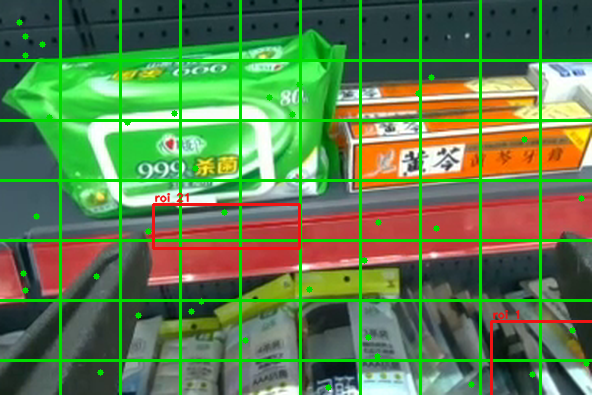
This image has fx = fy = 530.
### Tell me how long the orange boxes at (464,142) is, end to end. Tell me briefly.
20.1 centimeters or so.

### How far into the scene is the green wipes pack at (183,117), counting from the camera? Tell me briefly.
Estimated at 35.0 centimeters.

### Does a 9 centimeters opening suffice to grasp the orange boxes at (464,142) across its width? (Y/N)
Y.

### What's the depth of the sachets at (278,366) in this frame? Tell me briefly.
Maybe 78.7 centimeters.

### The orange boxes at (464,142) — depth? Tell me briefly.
I'd say 41.5 centimeters.

